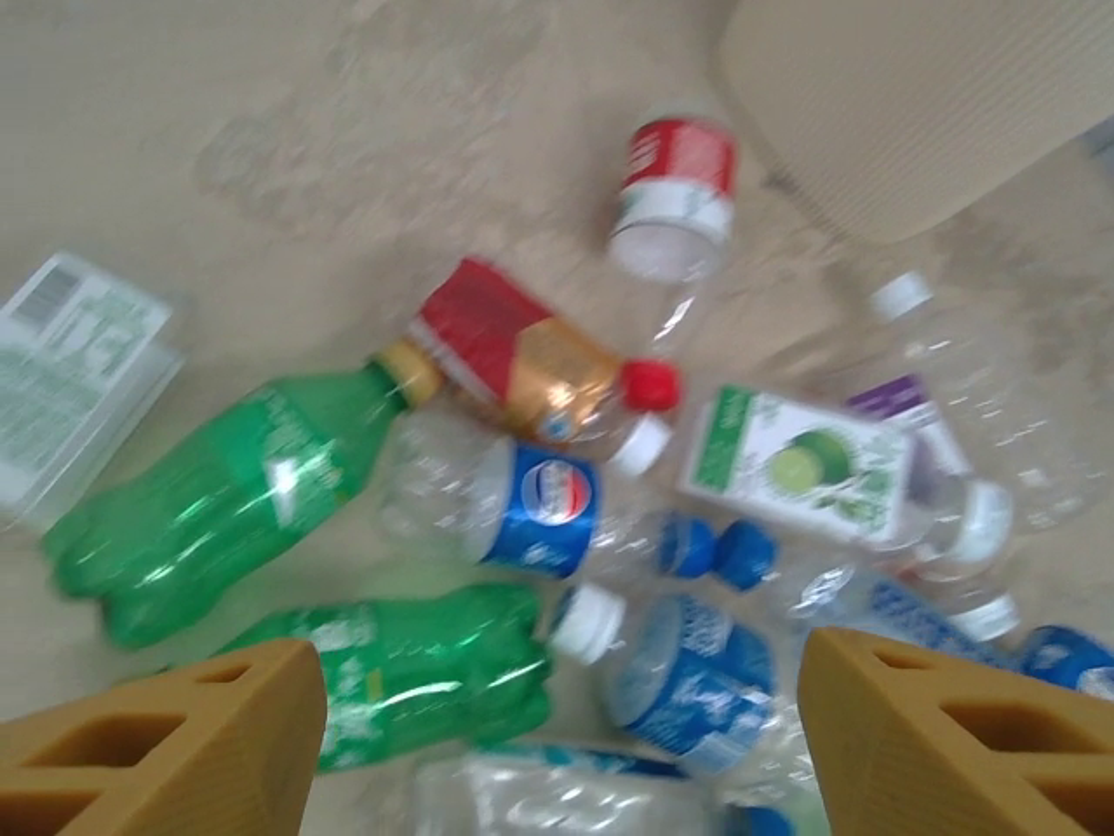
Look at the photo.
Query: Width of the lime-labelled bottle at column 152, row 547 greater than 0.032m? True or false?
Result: True.
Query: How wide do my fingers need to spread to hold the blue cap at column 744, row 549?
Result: 2.8cm.
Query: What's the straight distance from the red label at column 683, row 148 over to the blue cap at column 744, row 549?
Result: 20.7cm.
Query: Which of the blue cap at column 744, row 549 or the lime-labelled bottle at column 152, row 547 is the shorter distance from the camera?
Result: The lime-labelled bottle.
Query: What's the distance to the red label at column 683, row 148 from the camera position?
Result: 35.5cm.
